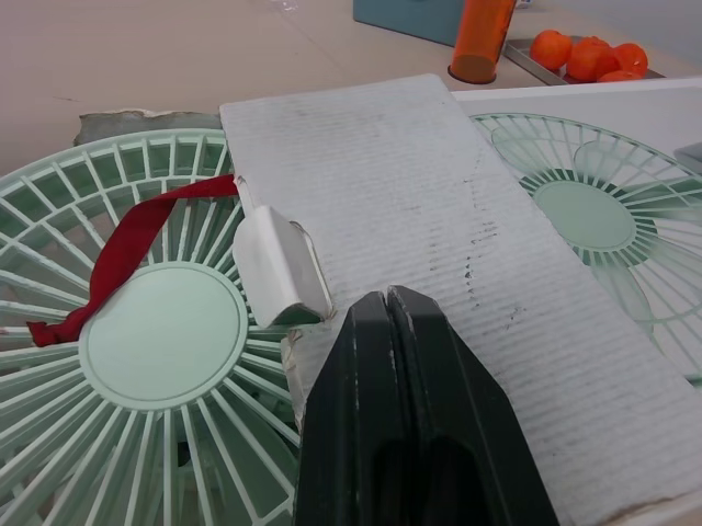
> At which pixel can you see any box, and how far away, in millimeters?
[439, 219], 121 millimeters
